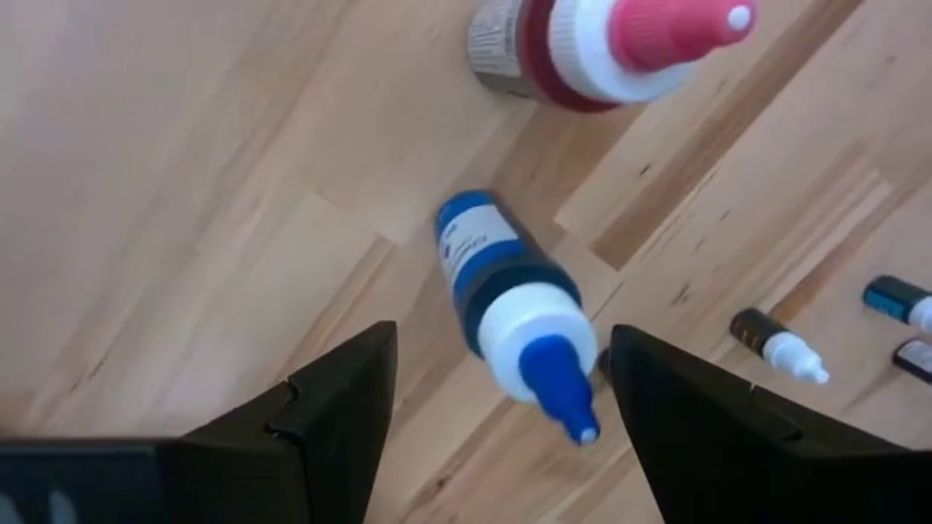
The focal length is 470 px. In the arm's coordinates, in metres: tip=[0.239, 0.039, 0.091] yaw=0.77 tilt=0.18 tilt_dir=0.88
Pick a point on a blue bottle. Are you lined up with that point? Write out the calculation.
Blue bottle: at (488, 262)
Where the gripper would land: (513, 347)
Gap right in the picture ≈ 0.001 m
Gap up in the picture ≈ 0.012 m
Picture right, in the arm's axes = (cos(yaw), sin(yaw)) = (cos(0.77), sin(0.77)) = (0.718, 0.696)
Picture up, in the arm's axes = (-sin(yaw), cos(yaw)) = (-0.696, 0.718)
Move = gap right · picture right + gap up · picture up = 0.001 · (0.718, 0.696) + 0.012 · (-0.696, 0.718) = (-0.008, 0.009) m
Target = tip + move = (0.239, 0.039) + (-0.008, 0.009) = (0.231, 0.048) m
Distance to move = √((-0.008)² + 0.009²) = 0.012 m
Lined up (within 0.02 m)? 0.012 < 0.02, so yes
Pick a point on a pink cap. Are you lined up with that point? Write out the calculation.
Pink cap: at (658, 29)
Where the gripper would land: (513, 347)
Gap right in the picture ≈ 0.018 m
Gap up in the picture ≈ 0.065 m
Picture right, in the arm's axes = (cos(yaw), sin(yaw)) = (cos(0.77), sin(0.77)) = (0.718, 0.696)
Picture up, in the arm's axes = (-sin(yaw), cos(yaw)) = (-0.696, 0.718)
Move = gap right · picture right + gap up · picture up = 0.018 · (0.718, 0.696) + 0.065 · (-0.696, 0.718) = (-0.032, 0.059) m
Target = tip + move = (0.239, 0.039) + (-0.032, 0.059) = (0.207, 0.098) m
Distance to move = √((-0.032)² + 0.059²) = 0.067 m
Lined up (within 0.02 m)? 0.067 ≥ 0.02, so no
